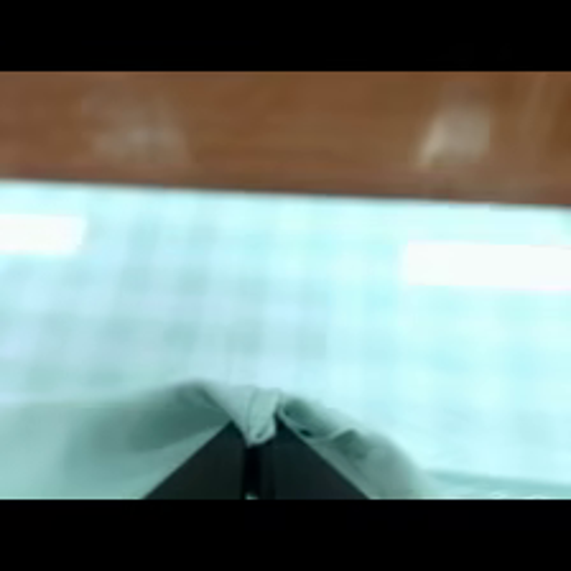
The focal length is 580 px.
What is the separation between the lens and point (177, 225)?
2.632 feet

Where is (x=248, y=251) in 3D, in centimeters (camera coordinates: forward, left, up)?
(77.2, -0.1, 8.8)

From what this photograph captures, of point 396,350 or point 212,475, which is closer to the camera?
point 212,475

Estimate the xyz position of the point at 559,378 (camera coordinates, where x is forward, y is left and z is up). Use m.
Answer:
(0.654, -0.347, -0.068)

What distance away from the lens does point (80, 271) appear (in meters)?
0.775

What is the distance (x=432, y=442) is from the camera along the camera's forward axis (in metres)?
0.628

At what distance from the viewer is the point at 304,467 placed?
14.8cm

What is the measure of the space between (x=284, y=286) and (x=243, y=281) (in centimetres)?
5.3

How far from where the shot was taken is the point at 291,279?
74.6cm

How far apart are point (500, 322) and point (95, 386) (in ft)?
1.595

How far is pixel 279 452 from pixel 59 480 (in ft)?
1.730

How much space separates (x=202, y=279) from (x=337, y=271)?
174mm

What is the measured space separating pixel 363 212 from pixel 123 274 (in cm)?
33.0

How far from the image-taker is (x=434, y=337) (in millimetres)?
690

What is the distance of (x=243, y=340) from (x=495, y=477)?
0.313 m

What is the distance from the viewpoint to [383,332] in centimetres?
69.9

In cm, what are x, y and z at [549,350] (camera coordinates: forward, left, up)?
(67.2, -34.5, -3.8)

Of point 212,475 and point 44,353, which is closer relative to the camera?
point 212,475

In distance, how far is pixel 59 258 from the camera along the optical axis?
78.8cm

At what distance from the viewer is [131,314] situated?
73.7 centimetres

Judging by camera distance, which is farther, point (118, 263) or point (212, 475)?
point (118, 263)
